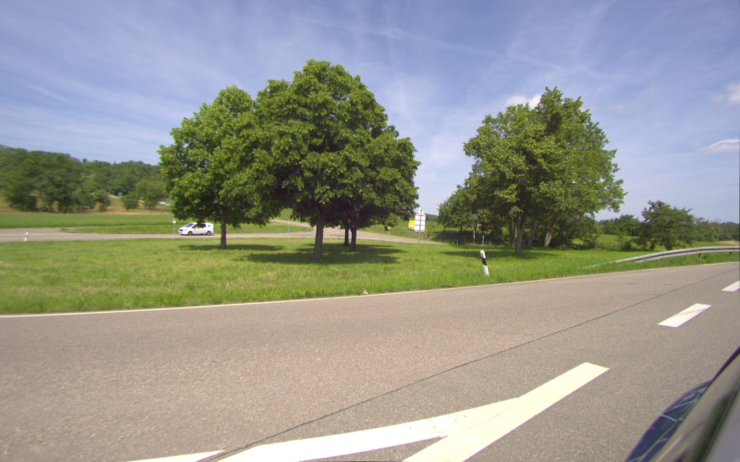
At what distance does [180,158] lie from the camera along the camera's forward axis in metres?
30.3

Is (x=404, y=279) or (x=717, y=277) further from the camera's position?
(x=717, y=277)

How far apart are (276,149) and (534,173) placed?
61.4ft

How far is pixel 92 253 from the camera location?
25631mm

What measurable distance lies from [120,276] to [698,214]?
69.4 metres

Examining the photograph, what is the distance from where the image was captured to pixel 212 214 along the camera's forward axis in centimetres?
3212

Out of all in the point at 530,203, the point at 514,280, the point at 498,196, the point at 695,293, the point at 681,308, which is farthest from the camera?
the point at 530,203

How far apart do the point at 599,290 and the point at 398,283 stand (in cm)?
508

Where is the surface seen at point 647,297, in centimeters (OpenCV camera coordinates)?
(641, 154, 868)

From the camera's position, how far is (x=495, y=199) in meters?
27.3

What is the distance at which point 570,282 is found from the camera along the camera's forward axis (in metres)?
11.2

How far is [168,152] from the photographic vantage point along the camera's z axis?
30.8 metres

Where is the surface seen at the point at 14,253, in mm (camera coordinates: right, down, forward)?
(-21271, 1577, 23203)

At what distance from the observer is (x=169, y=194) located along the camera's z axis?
28.8 metres

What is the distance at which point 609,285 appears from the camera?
10.8m

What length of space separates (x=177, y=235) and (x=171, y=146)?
29463mm

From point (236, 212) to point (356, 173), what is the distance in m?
18.6

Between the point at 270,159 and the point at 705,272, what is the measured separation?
17.4 metres

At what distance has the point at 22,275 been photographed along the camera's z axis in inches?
546

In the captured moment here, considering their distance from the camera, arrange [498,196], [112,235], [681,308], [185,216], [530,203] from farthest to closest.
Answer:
[112,235], [185,216], [530,203], [498,196], [681,308]

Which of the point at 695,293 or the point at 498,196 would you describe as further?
the point at 498,196

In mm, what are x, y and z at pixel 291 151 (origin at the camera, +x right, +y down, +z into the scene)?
(-3182, -3115, 16466)

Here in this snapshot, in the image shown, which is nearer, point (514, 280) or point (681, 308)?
point (681, 308)
